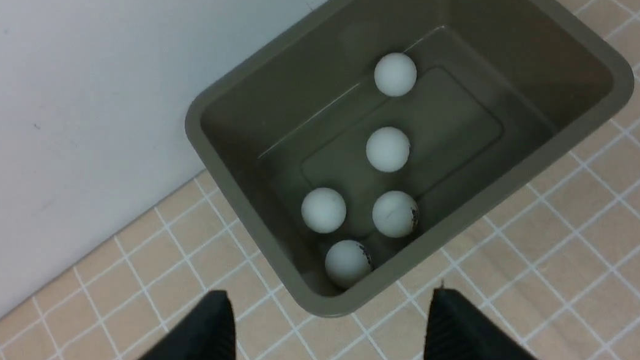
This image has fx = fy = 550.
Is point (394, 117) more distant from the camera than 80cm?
no

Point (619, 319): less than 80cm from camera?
yes

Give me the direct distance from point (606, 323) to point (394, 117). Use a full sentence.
A string stretched from point (606, 323) to point (394, 117) would measure 25.3cm.

